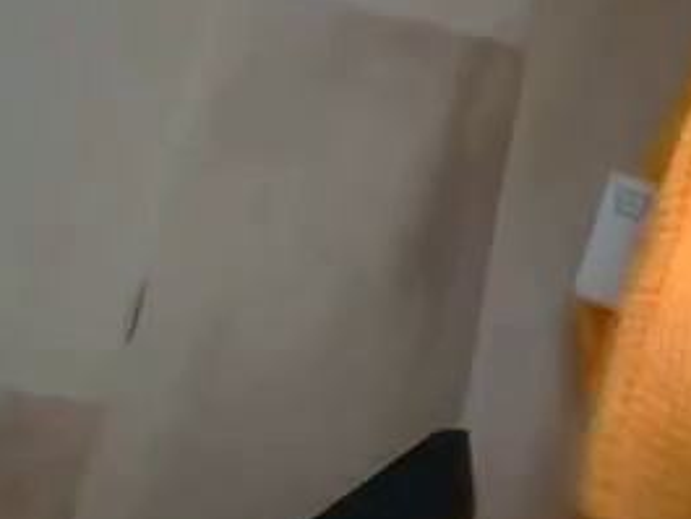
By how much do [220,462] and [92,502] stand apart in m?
0.015

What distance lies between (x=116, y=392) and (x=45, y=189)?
1.16 inches

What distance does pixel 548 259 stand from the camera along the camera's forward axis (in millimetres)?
119

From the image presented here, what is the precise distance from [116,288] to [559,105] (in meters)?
0.068

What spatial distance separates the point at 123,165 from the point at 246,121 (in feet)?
0.056

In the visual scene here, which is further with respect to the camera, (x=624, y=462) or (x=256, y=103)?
(x=256, y=103)

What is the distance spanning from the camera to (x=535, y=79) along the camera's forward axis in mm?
130

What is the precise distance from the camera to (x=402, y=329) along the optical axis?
0.115 metres

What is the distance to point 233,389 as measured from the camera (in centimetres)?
11.2

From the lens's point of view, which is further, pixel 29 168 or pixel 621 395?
pixel 29 168

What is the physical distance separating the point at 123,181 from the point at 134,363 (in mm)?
25

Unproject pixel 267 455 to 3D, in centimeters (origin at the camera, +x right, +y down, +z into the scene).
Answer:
(-0.9, 2.4, 10.9)

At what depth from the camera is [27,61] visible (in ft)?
0.428

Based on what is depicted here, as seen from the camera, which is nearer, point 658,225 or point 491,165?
point 658,225

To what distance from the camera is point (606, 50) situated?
0.435 ft

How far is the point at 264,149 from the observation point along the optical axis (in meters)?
0.125

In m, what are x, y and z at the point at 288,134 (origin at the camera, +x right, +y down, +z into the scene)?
(-0.007, -0.017, 0.126)

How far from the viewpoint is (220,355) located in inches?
4.49

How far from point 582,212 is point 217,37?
0.192 ft

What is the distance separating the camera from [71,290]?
0.118 m

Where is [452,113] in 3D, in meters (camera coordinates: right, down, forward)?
(0.016, -0.022, 0.128)
